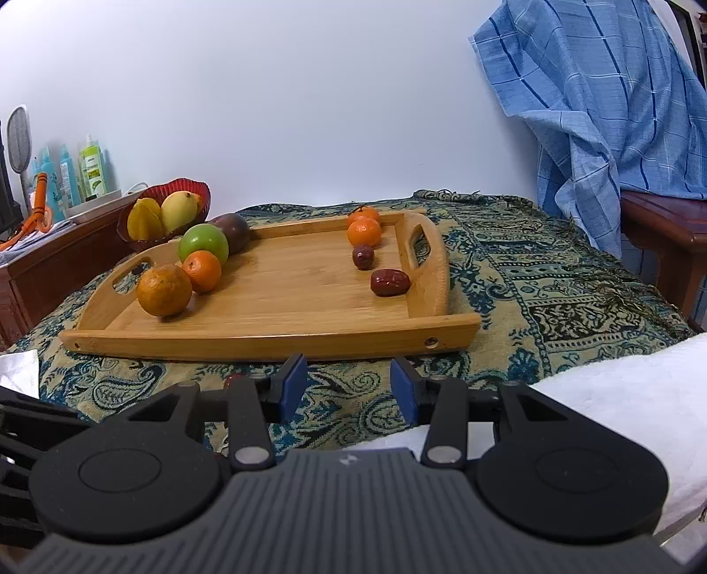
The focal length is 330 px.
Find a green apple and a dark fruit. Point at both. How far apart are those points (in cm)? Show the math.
Green apple: at (204, 236), depth: about 32.4 cm
Dark fruit: at (386, 281), depth: about 25.4 cm
Offset in the image plane: about 18.9 cm
Depth offset = 32.4 - 25.4 = 7.0 cm
Total distance = sqrt(offset in the image plane^2 + depth offset^2) = sqrt(18.9^2 + 7.0^2) = 20.2 cm
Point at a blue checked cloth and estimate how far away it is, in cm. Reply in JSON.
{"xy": [597, 78], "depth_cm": 43.8}
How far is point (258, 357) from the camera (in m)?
0.215
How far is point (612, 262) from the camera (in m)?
0.308
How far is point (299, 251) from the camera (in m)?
0.375
